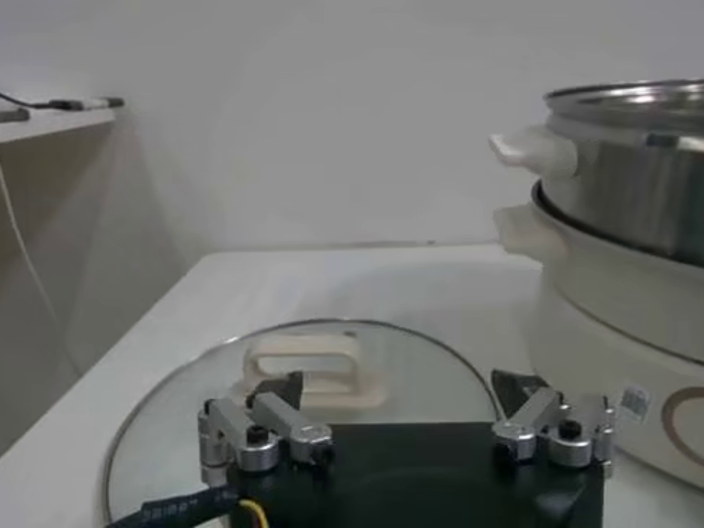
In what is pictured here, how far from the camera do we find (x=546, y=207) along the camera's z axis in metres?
0.32

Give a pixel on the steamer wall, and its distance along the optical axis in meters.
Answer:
[693,159], 0.212 meters

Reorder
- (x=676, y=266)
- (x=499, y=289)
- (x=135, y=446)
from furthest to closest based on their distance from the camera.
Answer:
(x=499, y=289) > (x=135, y=446) > (x=676, y=266)

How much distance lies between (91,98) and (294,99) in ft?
0.92

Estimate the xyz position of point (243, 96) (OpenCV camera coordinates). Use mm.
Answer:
(-143, -220, 628)

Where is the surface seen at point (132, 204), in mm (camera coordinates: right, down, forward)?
(-321, -87, 706)

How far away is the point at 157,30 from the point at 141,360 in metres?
0.42

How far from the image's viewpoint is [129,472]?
12.98 inches

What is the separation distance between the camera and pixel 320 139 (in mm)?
638

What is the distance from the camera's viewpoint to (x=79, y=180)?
2.299 ft

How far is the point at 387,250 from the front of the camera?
2.185ft

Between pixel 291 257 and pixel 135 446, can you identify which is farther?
pixel 291 257

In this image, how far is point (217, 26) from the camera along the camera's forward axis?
0.60 meters

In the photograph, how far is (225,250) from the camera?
0.71 metres

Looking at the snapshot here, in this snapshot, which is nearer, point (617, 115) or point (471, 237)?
point (617, 115)

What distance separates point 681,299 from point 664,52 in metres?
0.46

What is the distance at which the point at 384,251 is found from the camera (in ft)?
2.17

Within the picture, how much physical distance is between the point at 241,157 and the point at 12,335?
0.53 metres
